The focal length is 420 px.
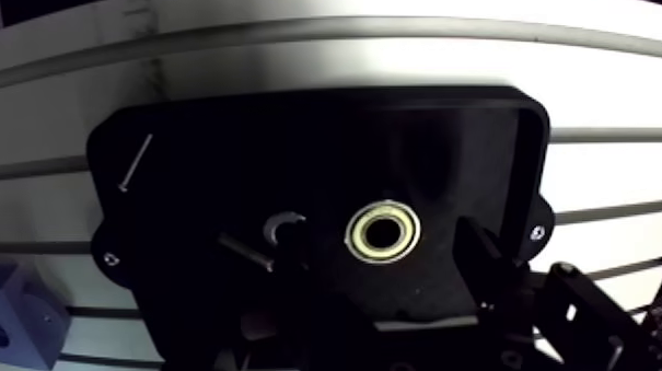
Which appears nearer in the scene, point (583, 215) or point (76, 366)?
point (583, 215)

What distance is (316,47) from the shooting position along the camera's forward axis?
0.162m

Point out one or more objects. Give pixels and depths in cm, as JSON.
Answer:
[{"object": "bearing", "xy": [384, 231], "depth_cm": 19.3}, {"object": "black tray", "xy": [179, 154], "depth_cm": 17.5}]

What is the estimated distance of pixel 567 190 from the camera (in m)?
0.202

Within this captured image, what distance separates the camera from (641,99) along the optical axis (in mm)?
179

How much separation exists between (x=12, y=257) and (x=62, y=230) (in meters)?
0.056

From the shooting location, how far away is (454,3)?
156mm

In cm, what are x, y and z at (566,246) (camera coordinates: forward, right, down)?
(22.1, 14.1, 3.6)

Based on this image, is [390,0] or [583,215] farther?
[583,215]

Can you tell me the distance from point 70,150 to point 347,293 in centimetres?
16.0

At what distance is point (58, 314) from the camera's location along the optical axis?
21.5 cm

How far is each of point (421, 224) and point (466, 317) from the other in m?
0.077

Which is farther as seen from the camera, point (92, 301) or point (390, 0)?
point (92, 301)

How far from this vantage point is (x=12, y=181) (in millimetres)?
179

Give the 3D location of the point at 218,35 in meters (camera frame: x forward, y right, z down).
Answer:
(0.162, -0.046, -0.062)

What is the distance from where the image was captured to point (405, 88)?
0.554 feet

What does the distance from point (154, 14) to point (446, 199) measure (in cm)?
15.4

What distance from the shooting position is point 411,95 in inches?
6.46
